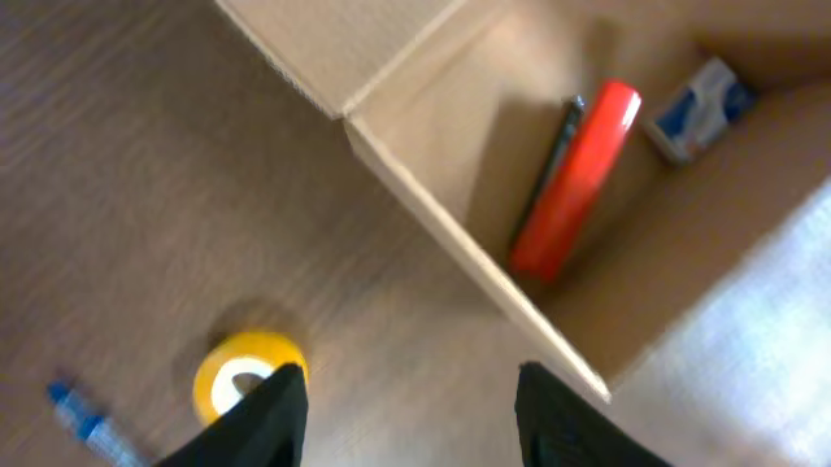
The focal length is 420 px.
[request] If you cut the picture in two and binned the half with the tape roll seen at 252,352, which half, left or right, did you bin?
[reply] left
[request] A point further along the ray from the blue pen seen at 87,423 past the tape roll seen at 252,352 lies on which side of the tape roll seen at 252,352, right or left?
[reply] right
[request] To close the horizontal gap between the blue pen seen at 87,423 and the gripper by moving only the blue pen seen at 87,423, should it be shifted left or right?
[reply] right
